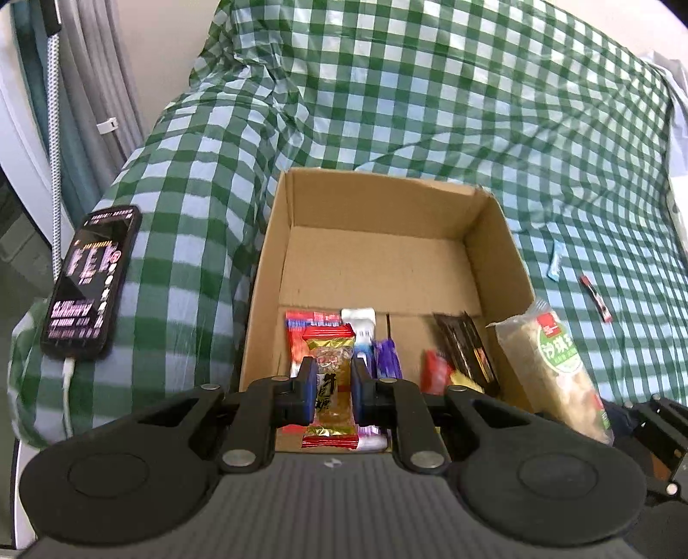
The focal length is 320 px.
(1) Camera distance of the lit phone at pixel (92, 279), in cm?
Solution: Close to 21.9 centimetres.
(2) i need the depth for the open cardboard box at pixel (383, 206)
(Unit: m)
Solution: Around 0.421 metres.
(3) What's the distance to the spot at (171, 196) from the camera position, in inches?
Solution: That's 11.9 inches.
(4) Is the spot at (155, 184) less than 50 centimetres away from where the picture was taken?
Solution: Yes
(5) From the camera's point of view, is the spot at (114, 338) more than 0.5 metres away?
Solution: No
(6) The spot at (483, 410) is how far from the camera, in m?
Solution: About 0.080 metres.
